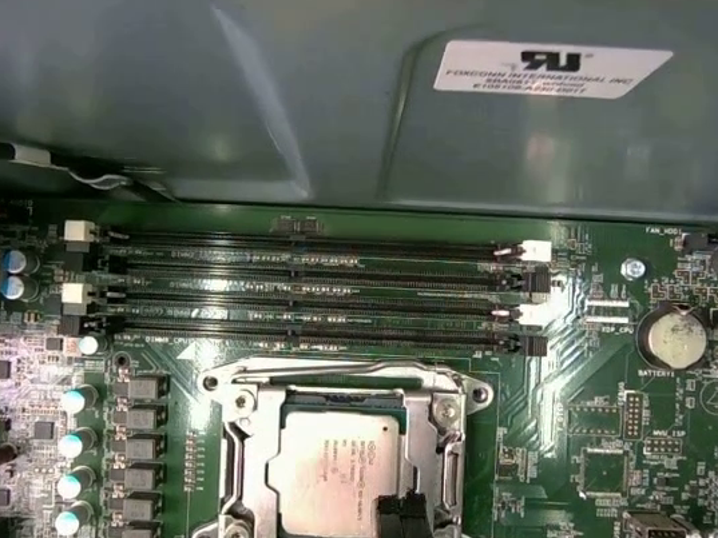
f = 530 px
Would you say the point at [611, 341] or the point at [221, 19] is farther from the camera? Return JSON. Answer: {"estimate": "point at [611, 341]"}
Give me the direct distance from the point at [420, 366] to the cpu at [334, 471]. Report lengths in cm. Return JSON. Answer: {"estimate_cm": 4.6}
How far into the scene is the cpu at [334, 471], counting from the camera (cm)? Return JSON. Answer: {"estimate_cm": 17.4}
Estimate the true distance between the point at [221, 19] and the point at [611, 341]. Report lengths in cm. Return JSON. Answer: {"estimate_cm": 16.7}
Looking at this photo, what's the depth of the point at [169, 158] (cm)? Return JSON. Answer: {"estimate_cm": 15.0}
